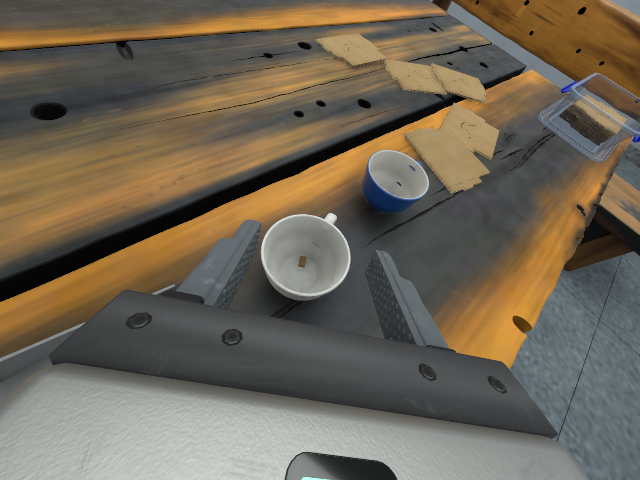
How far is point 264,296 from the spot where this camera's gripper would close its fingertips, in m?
0.14

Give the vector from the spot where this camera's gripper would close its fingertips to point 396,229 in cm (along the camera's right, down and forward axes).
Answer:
(11.5, -2.1, 19.3)

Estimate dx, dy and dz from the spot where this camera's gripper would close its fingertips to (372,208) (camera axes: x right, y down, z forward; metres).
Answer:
(0.081, -0.053, 0.198)

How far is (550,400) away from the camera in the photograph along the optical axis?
1.04m

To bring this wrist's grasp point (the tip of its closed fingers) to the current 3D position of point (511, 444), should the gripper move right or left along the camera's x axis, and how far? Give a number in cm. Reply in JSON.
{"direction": "right", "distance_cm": 4.3}

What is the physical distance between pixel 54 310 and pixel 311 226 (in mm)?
251

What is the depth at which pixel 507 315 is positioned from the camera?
31.7cm

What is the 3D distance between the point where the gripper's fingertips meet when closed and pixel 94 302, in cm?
23.1

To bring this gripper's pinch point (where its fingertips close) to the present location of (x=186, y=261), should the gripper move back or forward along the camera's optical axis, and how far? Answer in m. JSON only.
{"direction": "forward", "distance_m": 0.107}

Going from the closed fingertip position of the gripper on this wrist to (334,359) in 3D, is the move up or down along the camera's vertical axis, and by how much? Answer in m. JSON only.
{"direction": "down", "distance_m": 0.023}

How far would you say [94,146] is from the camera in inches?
11.87

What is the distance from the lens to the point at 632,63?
1120mm

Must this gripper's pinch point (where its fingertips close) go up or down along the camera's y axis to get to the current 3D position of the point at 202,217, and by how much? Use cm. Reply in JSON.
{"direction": "up", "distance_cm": 3.4}

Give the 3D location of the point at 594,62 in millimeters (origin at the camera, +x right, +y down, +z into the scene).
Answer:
(1407, -910, 1201)

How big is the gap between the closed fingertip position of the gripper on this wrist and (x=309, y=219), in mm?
103

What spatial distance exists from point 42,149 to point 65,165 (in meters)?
0.04

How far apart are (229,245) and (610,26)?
2026 millimetres

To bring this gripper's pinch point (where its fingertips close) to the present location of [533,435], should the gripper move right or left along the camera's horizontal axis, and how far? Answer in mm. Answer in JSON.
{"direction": "right", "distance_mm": 52}

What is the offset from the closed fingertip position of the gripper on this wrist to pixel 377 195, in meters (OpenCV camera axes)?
(0.077, -0.063, 0.149)

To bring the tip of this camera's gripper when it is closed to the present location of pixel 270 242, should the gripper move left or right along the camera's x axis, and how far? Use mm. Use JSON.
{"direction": "left", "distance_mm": 49}
